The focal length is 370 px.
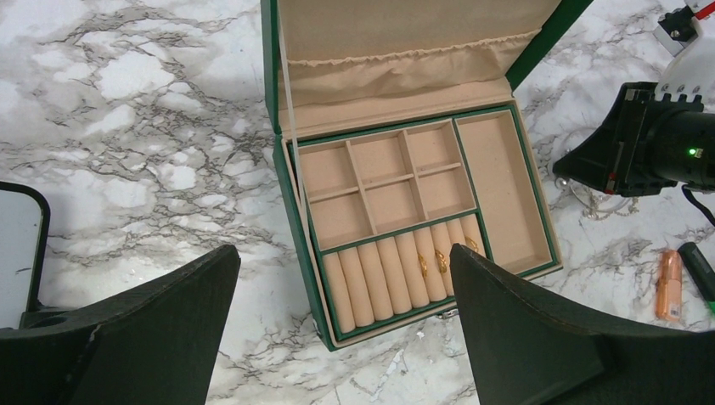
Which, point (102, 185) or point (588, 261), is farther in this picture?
point (588, 261)

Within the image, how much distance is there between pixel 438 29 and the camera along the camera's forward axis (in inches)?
10.27

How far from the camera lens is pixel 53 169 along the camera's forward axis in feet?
0.97

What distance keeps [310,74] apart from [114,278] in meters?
0.23

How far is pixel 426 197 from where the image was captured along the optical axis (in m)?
0.33

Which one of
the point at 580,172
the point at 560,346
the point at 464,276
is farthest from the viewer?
the point at 580,172

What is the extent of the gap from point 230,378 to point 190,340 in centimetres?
23.5

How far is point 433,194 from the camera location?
1.084 feet

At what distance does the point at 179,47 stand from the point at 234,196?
145mm

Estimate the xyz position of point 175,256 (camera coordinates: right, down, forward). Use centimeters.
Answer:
(-15.3, 4.6, 30.8)

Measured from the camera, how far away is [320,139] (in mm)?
294

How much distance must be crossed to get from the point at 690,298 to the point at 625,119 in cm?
29.9

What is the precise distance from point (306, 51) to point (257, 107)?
0.12 meters

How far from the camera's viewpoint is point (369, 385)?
33.5 cm

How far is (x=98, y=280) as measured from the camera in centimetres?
29.2

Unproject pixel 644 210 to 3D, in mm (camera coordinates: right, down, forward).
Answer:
(358, 10, 450)

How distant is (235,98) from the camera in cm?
33.9

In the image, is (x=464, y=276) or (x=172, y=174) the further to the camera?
(x=172, y=174)

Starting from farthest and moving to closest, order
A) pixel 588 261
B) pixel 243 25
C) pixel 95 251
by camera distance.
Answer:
pixel 588 261, pixel 243 25, pixel 95 251

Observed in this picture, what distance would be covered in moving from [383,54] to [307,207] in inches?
4.92

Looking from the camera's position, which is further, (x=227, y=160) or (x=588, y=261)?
(x=588, y=261)

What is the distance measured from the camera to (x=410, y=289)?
11.87 inches

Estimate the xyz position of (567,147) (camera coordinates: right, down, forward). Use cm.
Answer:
(24.9, -6.6, 43.1)
